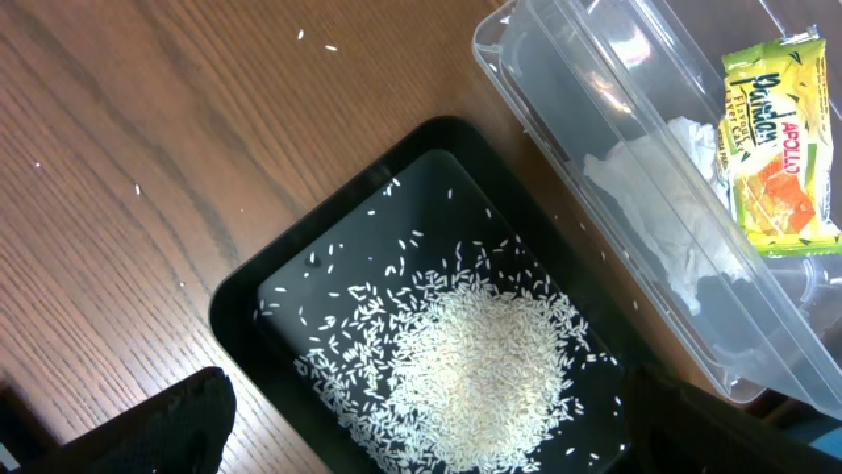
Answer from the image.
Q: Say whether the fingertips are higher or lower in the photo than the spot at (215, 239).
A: Lower.
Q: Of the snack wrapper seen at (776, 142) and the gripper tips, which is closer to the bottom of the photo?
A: The gripper tips.
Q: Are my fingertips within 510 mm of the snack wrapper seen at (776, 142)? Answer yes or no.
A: Yes.
